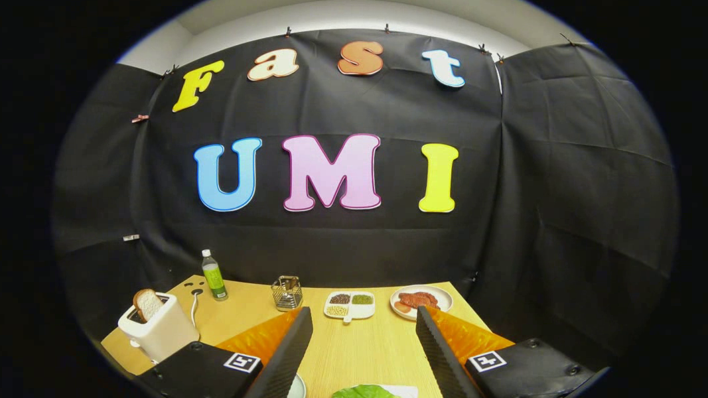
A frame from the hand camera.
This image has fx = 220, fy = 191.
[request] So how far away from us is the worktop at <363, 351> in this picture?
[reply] 384 mm
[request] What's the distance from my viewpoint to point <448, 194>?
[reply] 808 mm
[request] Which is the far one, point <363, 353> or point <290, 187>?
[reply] Point <290, 187>
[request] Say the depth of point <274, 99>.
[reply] 758 mm
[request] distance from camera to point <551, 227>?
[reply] 573 mm
